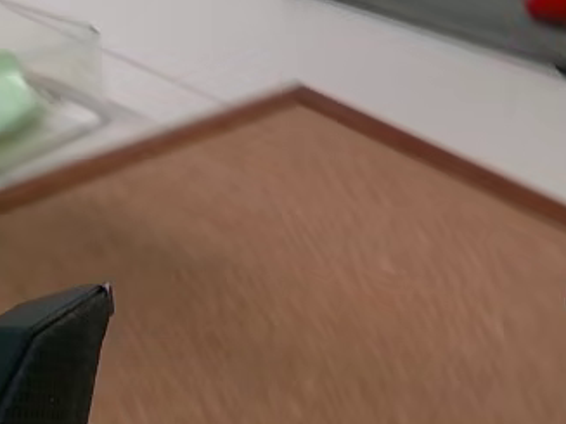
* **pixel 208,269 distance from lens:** 10.8 inches
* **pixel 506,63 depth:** 19.5 inches
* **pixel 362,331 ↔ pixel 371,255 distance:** 1.8 inches
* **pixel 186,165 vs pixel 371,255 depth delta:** 2.6 inches
